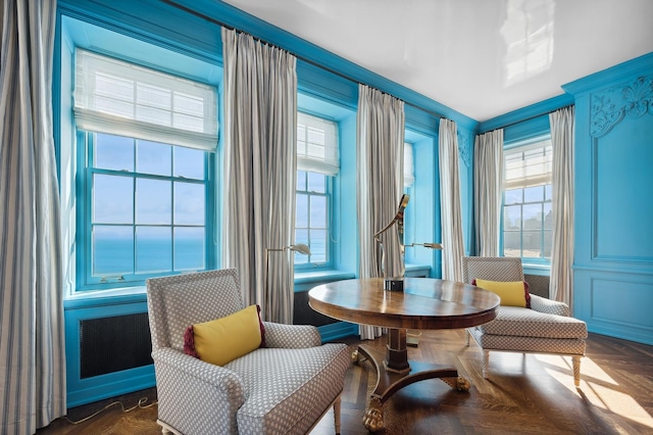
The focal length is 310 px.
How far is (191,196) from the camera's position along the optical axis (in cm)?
272

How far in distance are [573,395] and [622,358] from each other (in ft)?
3.87

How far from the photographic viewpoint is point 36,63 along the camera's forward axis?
1759 millimetres

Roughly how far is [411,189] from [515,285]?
7.41 ft

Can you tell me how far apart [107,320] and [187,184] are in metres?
1.20

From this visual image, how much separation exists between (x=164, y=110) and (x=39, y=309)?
163 centimetres

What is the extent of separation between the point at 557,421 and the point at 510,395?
12.1 inches

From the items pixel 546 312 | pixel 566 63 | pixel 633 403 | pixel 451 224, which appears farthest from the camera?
pixel 451 224

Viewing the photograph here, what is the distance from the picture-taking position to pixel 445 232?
4387 millimetres

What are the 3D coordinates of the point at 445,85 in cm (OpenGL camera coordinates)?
(146, 162, -375)

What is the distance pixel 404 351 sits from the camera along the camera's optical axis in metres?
2.16

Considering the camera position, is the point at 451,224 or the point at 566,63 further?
the point at 451,224

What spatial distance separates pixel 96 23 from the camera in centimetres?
205

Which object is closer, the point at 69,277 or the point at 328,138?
the point at 69,277

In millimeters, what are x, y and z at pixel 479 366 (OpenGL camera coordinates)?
(1305, -1270, -2609)

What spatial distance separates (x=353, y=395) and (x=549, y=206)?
13.1 feet

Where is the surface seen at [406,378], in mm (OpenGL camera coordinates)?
(530, -1064, -2020)

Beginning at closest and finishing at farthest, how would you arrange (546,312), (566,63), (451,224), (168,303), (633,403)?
(168,303) → (633,403) → (546,312) → (566,63) → (451,224)

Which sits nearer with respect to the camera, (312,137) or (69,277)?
(69,277)

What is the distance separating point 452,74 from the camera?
347 cm

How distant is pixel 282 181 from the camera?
2.71 metres

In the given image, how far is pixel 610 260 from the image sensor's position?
3.43m

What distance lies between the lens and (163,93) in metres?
2.53
